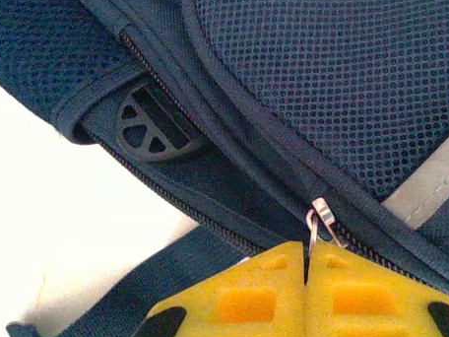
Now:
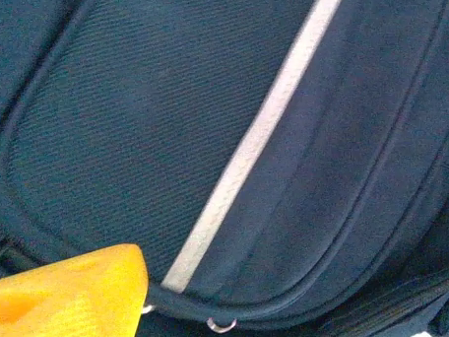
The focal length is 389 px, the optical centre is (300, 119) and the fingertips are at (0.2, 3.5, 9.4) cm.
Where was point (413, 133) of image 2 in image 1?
out of view
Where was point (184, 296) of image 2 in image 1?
[419, 238]
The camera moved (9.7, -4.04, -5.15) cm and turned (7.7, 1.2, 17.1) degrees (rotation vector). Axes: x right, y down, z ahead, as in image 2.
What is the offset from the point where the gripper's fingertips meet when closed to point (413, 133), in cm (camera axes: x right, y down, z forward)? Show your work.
Match in image 1: out of view, so can't triangulate
Estimated depth ≈ 19.7 cm
Right of the camera = (x - centre x) × depth / focal length = (413 - 300) × 19.7 / 389 = 5.7 cm
Down from the camera = (y - centre y) × depth / focal length = (133 - 119) × 19.7 / 389 = 0.7 cm
Offset = (right, down, depth) - fingertips = (5.7, 0.7, 19.7) - (0.2, 3.5, 9.4) = (5.5, -2.8, 10.3) cm
Between the fingers? no
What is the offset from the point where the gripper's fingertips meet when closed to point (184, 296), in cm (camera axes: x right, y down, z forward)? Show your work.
Match in image 1: (419, 238)
Lens distortion: small
Without the rotation = (419, 238) rotated by (-7.7, -1.2, -17.1) degrees = (454, 254)
Disparity in x = 454 - 184 = 270 px
Pixels from centre = 454 - 300 = 154 px
Depth = (focal length × move right - pixels from centre × move ahead) / disparity = (389 × 9.7 - 154 × (-5.15)) / 270 = (3773.3 - (-793.1)) / 270 = 4566.4 / 270 = 16.9 cm
Right of the camera = (x - centre x) × depth / focal length = (184 - 300) × 16.9 / 389 = -5.0 cm
Down from the camera = (y - centre y) × depth / focal length = (296 - 119) × 16.9 / 389 = 7.7 cm
Offset = (right, down, depth) - fingertips = (-5.0, 7.7, 16.9) - (0.2, 3.5, 9.4) = (-5.2, 4.2, 7.5) cm
Between the fingers? no
